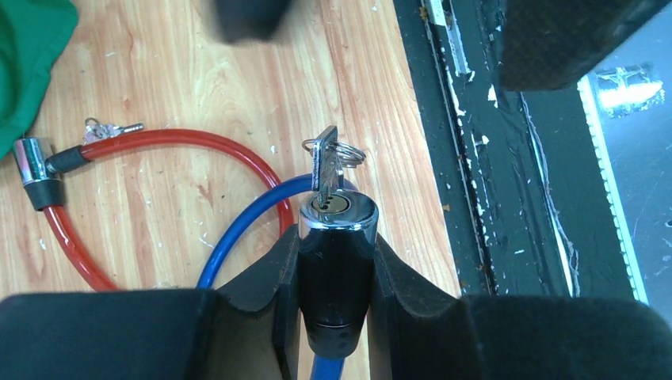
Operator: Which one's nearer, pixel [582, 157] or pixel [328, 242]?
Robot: pixel [328, 242]
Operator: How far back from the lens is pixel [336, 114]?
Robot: 31.2 cm from the camera.
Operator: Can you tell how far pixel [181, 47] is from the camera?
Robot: Roughly 31.5 cm.
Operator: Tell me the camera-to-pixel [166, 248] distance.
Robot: The camera is 29.8 cm from pixel [166, 248].
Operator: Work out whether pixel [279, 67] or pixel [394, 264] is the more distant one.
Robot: It would be pixel [279, 67].
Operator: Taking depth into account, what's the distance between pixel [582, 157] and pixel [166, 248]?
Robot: Roughly 38.1 cm.
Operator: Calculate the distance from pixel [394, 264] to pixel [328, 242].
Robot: They're about 2.1 cm apart.
